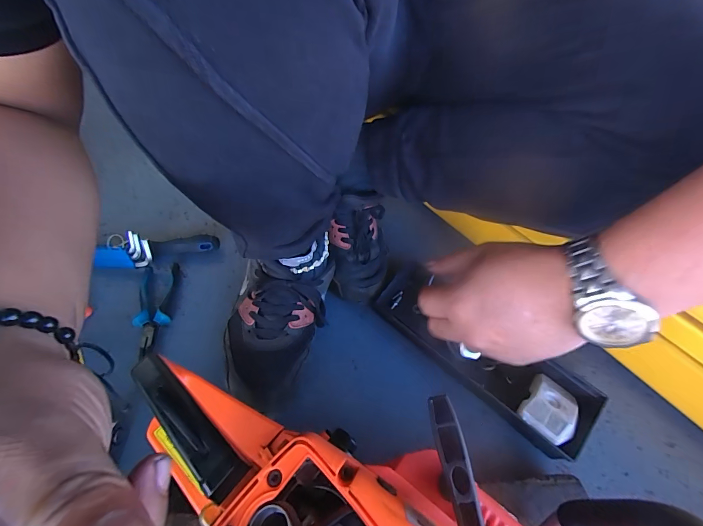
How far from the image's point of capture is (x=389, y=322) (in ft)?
1.606

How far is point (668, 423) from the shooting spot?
0.417 m

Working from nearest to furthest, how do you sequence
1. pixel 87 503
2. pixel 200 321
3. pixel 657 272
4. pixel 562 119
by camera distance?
pixel 87 503
pixel 657 272
pixel 562 119
pixel 200 321

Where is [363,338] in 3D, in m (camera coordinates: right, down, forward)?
(0.017, 0.104, 0.479)

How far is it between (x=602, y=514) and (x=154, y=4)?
1.195 feet

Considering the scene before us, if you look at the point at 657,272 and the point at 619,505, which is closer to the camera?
the point at 657,272

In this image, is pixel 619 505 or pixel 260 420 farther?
pixel 260 420

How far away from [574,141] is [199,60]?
0.885 feet

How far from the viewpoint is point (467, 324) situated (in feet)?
0.821

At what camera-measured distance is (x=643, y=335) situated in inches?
7.91

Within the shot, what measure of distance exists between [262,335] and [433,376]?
0.223 m

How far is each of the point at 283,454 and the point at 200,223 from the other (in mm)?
491

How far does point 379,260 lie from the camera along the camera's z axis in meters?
0.520

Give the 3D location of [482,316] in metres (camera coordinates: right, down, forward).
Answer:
(0.092, 0.037, 0.243)

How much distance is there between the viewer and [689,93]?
0.238 metres

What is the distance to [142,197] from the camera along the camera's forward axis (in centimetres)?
67.7

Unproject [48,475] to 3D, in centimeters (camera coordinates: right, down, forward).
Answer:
(-7.9, 5.6, 9.1)

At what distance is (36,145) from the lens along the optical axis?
0.229 metres

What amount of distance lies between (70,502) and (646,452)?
539 mm

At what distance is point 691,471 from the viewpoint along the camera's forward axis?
0.386 meters

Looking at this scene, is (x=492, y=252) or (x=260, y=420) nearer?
(x=492, y=252)

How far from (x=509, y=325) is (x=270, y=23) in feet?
0.722

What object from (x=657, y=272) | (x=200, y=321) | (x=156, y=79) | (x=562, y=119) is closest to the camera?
(x=156, y=79)
